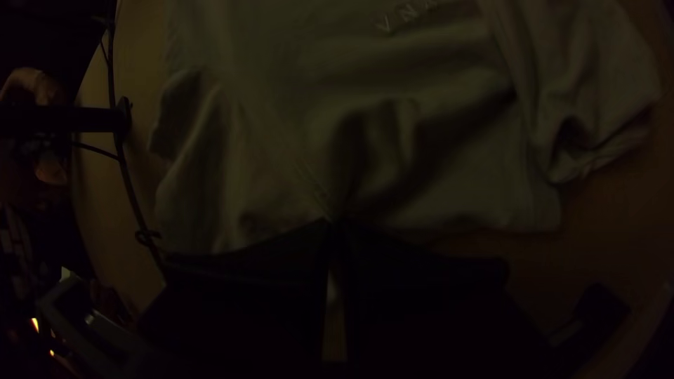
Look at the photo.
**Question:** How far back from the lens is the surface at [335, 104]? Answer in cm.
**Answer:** 11.8 cm.

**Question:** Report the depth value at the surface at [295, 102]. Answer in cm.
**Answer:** 12.3 cm or so.

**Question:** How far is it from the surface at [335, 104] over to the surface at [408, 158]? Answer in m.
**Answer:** Somewhere around 0.045 m.

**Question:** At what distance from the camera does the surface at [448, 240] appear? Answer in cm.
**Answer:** 11.0 cm or so.

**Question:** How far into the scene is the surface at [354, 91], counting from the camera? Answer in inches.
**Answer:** Around 4.6 in.

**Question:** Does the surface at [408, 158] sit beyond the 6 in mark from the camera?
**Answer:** No

